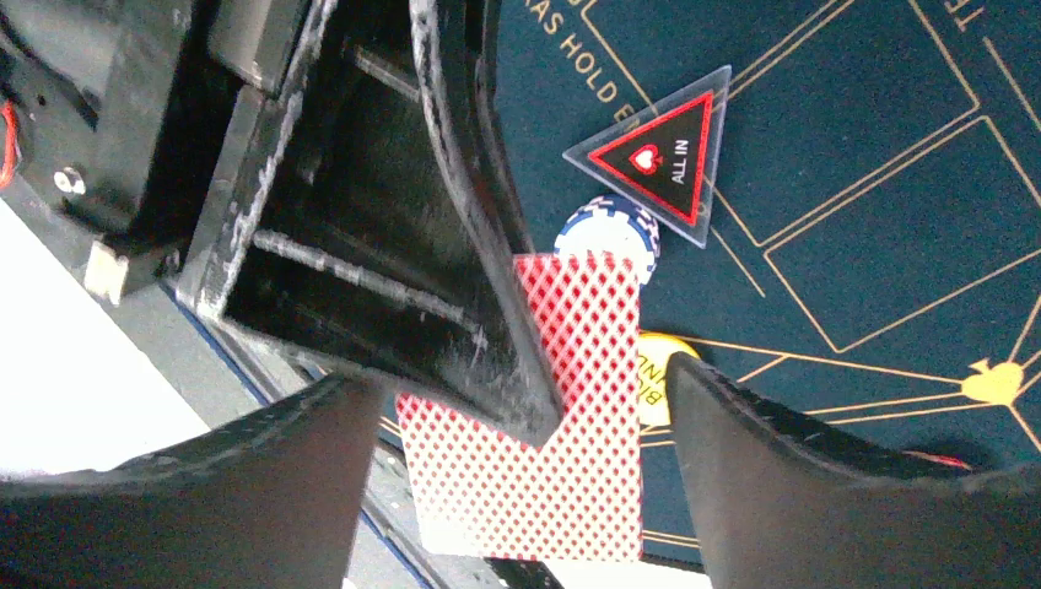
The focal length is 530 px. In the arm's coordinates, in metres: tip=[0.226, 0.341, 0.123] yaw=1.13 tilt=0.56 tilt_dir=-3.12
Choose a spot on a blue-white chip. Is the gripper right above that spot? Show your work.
Blue-white chip: pixel (609, 226)
Where the gripper would land: (522, 358)
Offset right in the image ~ 0.013 m
Offset up in the image ~ 0.018 m
Image right, in the arm's axes = (cos(yaw), sin(yaw)) = (cos(1.13), sin(1.13)) = (0.427, 0.904)
Image up, in the arm's axes = (-sin(yaw), cos(yaw)) = (-0.904, 0.427)
Move = offset right * image right + offset up * image up = 0.013 * (0.427, 0.904) + 0.018 * (-0.904, 0.427) = (-0.011, 0.019) m
New position = tip + move = (0.226, 0.341) + (-0.011, 0.019) = (0.215, 0.360) m
Length of the move = sqrt((-0.011)**2 + 0.019**2) = 0.022 m
Lined up (within 0.02 m)? 0.022 >= 0.02, so no
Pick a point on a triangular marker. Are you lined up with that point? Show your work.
Triangular marker: pixel (652, 160)
Where the gripper would land: (522, 358)
Offset right in the image ~ 0.027 m
Offset up in the image ~ 0.041 m
Image right, in the arm's axes = (cos(yaw), sin(yaw)) = (cos(1.13), sin(1.13)) = (0.427, 0.904)
Image up, in the arm's axes = (-sin(yaw), cos(yaw)) = (-0.904, 0.427)
Move = offset right * image right + offset up * image up = 0.027 * (0.427, 0.904) + 0.041 * (-0.904, 0.427) = (-0.026, 0.042) m
New position = tip + move = (0.226, 0.341) + (-0.026, 0.042) = (0.200, 0.383) m
Length of the move = sqrt((-0.026)**2 + 0.042**2) = 0.049 m
Lined up (within 0.02 m)? 0.049 >= 0.02, so no
